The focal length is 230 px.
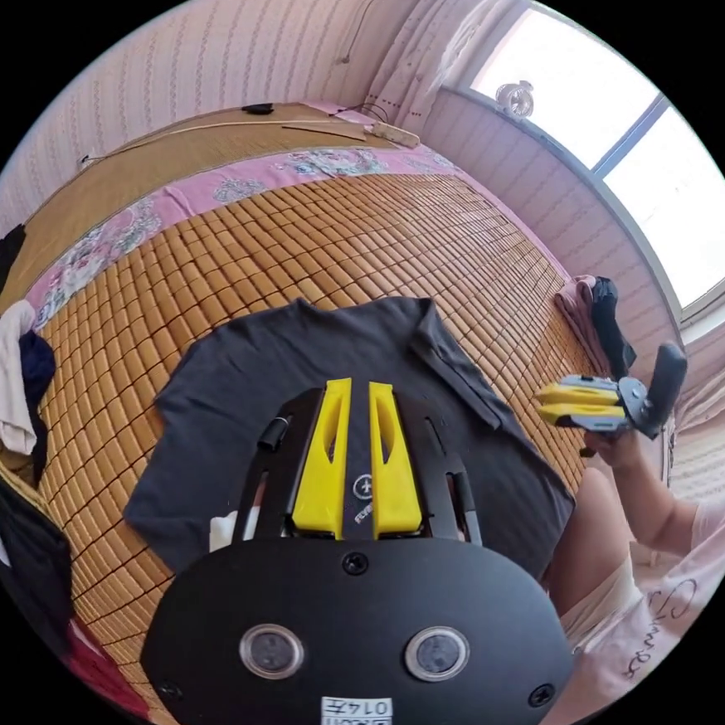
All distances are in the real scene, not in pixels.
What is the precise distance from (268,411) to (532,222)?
4.738ft

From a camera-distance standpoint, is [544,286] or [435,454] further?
[544,286]

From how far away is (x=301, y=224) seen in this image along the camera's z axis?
1.048 feet

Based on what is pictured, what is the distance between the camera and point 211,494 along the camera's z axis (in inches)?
6.34

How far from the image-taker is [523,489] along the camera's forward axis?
0.24 m

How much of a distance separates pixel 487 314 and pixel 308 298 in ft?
0.94

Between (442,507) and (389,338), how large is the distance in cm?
22.6

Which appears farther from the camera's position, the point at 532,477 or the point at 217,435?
the point at 532,477

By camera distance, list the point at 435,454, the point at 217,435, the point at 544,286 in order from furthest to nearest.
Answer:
the point at 544,286, the point at 217,435, the point at 435,454

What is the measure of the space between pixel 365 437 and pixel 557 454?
0.34 meters

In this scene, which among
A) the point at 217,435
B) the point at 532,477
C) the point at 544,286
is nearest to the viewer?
the point at 217,435

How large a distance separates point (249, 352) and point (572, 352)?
64.5 cm

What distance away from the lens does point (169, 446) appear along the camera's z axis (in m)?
0.16

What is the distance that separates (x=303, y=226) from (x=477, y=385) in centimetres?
33.7

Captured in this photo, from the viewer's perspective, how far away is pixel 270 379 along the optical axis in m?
0.22

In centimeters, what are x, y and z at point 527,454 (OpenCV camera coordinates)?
(23.2, 12.4, 26.5)

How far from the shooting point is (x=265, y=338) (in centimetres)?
22.9

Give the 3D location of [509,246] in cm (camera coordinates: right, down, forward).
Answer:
(38.7, -31.4, 51.1)

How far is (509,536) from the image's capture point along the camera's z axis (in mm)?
215

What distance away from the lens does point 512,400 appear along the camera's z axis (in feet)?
0.98

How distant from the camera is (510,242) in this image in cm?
52.7

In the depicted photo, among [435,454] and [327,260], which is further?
[327,260]

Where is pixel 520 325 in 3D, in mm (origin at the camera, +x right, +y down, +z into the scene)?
(293, -74, 377)
